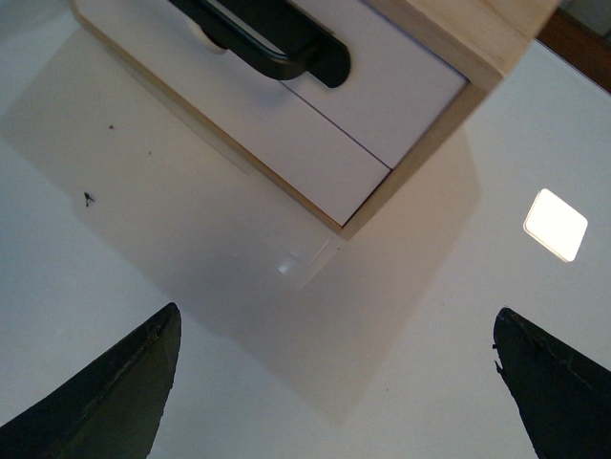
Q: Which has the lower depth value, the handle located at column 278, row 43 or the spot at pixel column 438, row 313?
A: The handle located at column 278, row 43.
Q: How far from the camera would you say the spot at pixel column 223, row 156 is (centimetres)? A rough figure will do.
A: 36 centimetres.
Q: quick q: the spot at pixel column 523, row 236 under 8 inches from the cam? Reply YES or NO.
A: NO.
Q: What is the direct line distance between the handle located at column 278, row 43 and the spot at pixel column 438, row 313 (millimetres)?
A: 278 millimetres.
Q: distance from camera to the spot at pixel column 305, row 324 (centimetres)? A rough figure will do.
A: 33 centimetres.
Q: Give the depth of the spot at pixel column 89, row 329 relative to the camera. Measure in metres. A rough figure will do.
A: 0.29 metres.
